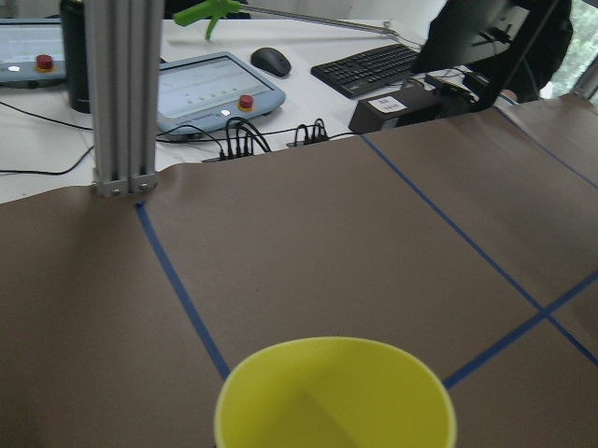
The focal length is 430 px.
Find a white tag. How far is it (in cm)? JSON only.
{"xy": [387, 105], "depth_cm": 93.1}
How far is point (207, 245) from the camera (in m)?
0.500
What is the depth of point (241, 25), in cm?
118.5
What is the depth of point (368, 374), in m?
0.185
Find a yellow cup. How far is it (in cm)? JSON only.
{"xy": [314, 392], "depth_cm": 18.6}
